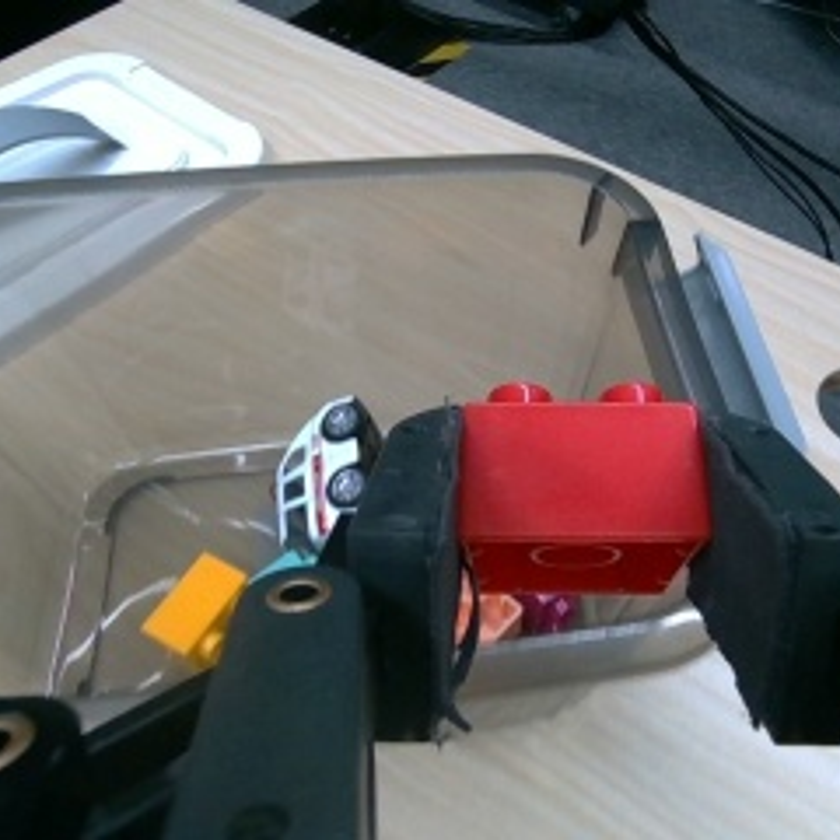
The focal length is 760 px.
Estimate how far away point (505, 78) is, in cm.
160.5
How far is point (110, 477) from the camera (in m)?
0.31
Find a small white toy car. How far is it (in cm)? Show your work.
Pixel: (337, 446)
Edges: (294, 547), (352, 401)
Apparent size = √((352 − 294)² + (547 − 401)²) = 157 px
True size ≈ 5.7 cm
Depth = focal length × true size ÷ apparent size = 760 × 5.7 ÷ 157 = 27.6 cm
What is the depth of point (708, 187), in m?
1.44
